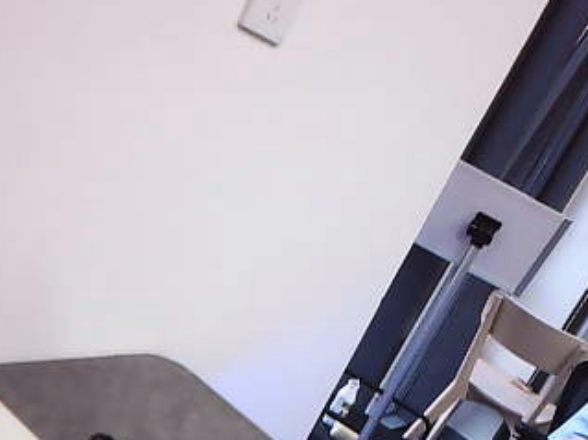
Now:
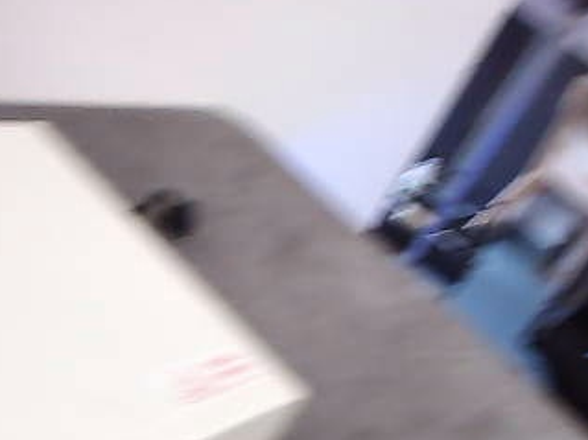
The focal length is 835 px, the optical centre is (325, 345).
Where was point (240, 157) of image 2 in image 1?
[172, 395]
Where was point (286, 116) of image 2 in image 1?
[215, 355]
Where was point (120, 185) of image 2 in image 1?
[61, 434]
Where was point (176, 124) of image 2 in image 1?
[112, 371]
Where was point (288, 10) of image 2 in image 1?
[211, 269]
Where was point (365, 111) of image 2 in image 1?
[288, 344]
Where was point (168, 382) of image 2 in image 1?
out of view
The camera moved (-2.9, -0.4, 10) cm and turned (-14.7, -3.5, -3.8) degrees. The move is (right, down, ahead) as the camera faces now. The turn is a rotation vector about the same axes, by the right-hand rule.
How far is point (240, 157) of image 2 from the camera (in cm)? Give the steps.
In image 1: (172, 395)
Lens distortion: small
Without the rotation = (172, 395) rotated by (14.7, 3.5, 3.8) degrees = (226, 170)
Parallax in x = 226 - 240 = -14 px
Pixels from centre = 226 - 325 = -99 px
Depth = (focal length · move right - pixels from centre · move ahead) / parallax = (835 · (-2.9) - (-99) · 10) / (-14) = (-2421.5 - (-990)) / (-14) = -1431.5 / (-14) = 102.2 cm
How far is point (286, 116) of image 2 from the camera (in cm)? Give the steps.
In image 1: (215, 355)
Lens distortion: small
Without the rotation = (215, 355) rotated by (14.7, 3.5, 3.8) degrees = (271, 131)
Parallax in x = 271 - 286 = -15 px
Pixels from centre = 271 - 325 = -54 px
Depth = (focal length · move right - pixels from centre · move ahead) / parallax = (835 · (-2.9) - (-54) · 10) / (-15) = (-2421.5 - (-540)) / (-15) = -1881.5 / (-15) = 125.4 cm
